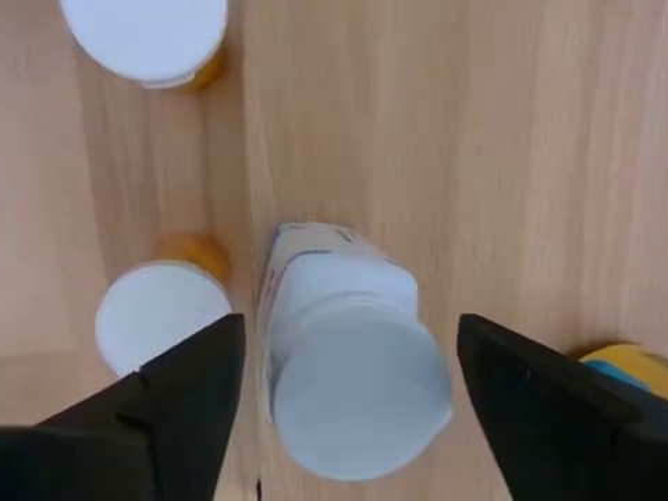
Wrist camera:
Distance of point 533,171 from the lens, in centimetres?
Its depth is about 18.2 cm.
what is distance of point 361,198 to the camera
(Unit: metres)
Estimated at 0.171 m.
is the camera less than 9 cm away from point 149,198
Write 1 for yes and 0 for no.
0
